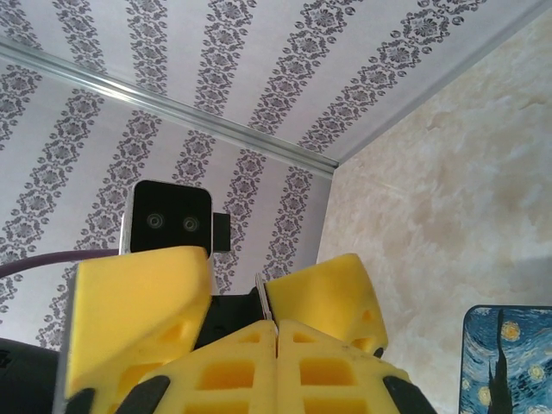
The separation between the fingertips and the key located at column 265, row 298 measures 6.3 centimeters.
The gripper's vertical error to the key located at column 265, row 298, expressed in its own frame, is 3.2 centimeters down.
